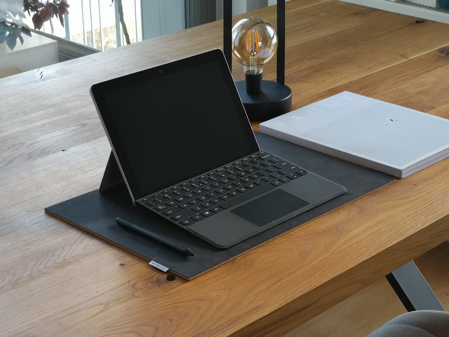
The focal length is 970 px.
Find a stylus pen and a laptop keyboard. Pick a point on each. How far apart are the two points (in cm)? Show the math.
Stylus pen: pixel (155, 237), depth ≈ 124.9 cm
Laptop keyboard: pixel (223, 187), depth ≈ 135.3 cm
Gap in the image plane ≈ 10.8 cm
Depth gap = 135.3 - 124.9 = 10.4 cm
Total distance = sqrt(gap in the image plane^2 + depth gap^2) = sqrt(10.8^2 + 10.4^2) = 15.0 cm
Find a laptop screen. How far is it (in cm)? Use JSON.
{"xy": [173, 121], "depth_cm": 138.3}
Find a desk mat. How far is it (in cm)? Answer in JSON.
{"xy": [206, 254], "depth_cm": 122.5}
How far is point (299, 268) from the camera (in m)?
1.201
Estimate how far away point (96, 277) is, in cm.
119.5
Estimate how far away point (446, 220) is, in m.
1.317
